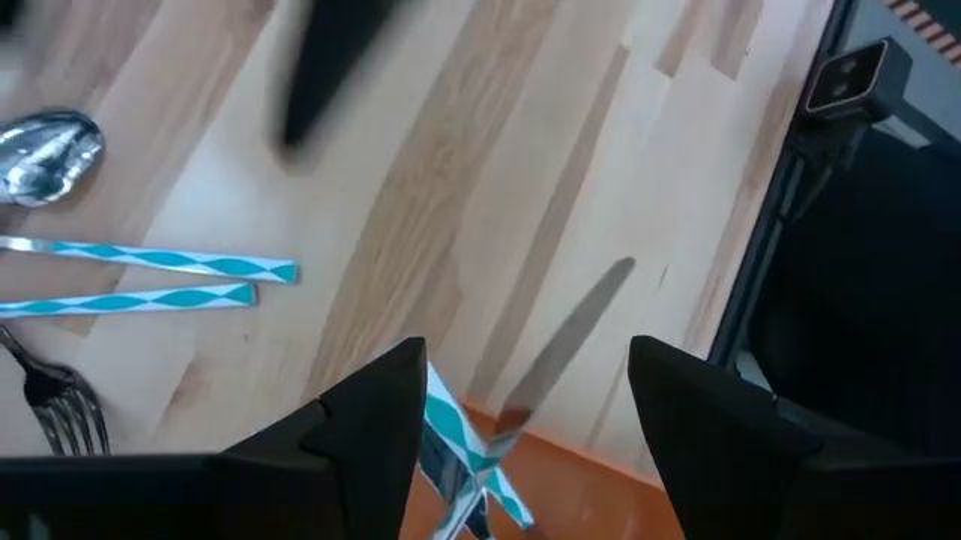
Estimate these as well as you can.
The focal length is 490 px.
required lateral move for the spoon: left
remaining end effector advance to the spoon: 12.5 cm
